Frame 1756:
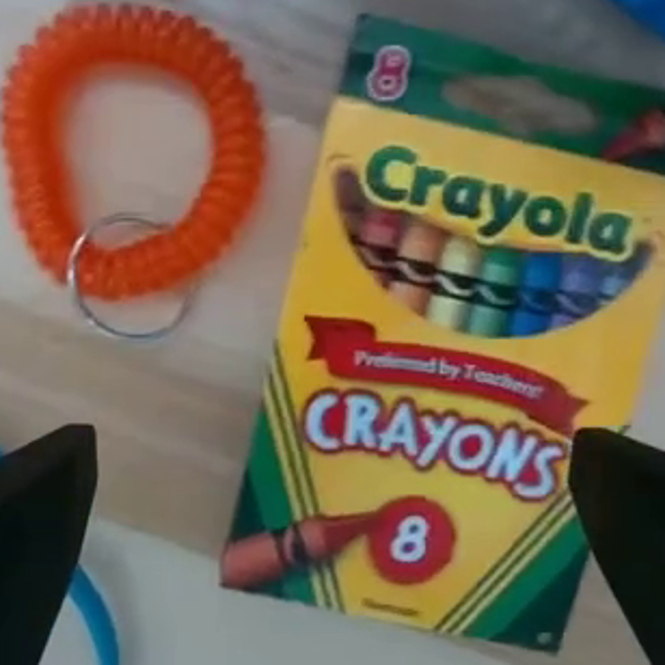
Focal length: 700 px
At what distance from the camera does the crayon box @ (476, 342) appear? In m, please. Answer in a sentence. From the viewpoint of this photo, the crayon box @ (476, 342) is 0.133 m away.
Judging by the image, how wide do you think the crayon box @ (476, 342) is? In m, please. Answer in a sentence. The span of the crayon box @ (476, 342) from edge to edge is 0.071 m.
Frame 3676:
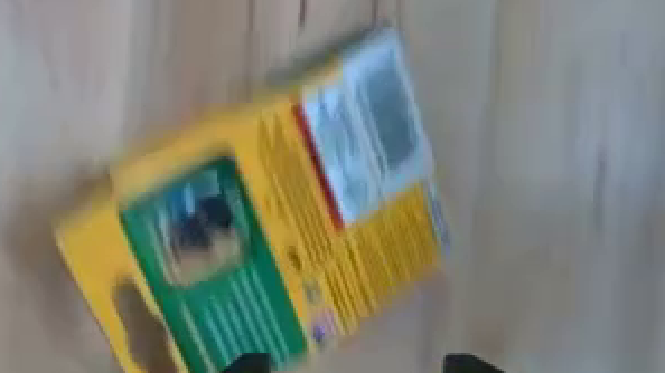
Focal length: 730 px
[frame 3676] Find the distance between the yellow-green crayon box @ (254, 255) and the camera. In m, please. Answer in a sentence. The estimated depth of the yellow-green crayon box @ (254, 255) from the camera is 0.184 m.
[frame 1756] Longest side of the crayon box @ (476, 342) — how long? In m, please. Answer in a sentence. The length of the crayon box @ (476, 342) is about 0.113 m.
